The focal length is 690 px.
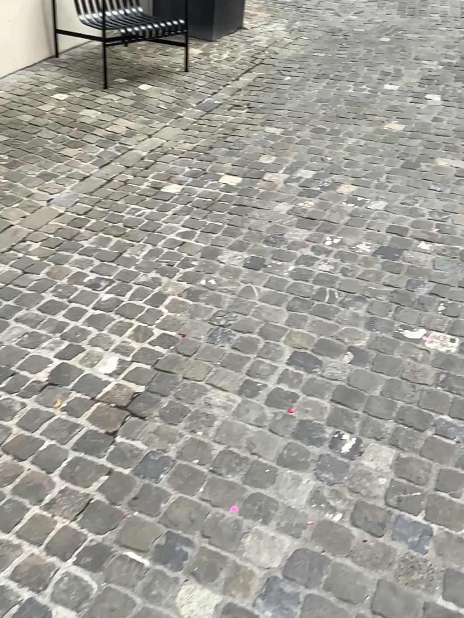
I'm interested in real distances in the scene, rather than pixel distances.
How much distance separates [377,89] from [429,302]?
2696mm

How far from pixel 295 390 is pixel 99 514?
0.73 m

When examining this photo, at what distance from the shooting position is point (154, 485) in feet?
6.23

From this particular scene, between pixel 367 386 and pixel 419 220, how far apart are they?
121cm

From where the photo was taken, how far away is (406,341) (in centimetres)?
241

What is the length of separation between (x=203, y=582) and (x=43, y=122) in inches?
132

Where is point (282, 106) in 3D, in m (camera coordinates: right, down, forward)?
(0.33, -1.34, 4.57)

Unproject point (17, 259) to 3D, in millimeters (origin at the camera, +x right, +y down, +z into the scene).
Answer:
(-919, -211, 2952)

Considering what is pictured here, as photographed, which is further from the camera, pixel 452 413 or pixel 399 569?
pixel 452 413

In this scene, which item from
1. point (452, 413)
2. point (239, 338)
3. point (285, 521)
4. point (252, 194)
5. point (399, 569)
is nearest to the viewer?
point (399, 569)

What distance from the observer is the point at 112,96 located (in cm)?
472

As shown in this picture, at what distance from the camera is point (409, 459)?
195 cm

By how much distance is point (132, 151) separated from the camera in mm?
3923

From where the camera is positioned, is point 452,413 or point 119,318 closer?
point 452,413

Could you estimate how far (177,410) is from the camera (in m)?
2.15

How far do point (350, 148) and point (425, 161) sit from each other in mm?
427

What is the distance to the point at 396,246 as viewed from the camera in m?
2.95

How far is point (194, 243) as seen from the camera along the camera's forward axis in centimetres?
304

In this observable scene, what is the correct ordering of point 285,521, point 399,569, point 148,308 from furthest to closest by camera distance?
point 148,308 → point 285,521 → point 399,569

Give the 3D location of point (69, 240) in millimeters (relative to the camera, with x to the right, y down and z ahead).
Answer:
(-728, -309, 3097)

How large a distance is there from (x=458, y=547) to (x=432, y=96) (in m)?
3.65

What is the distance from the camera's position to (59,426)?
210 cm
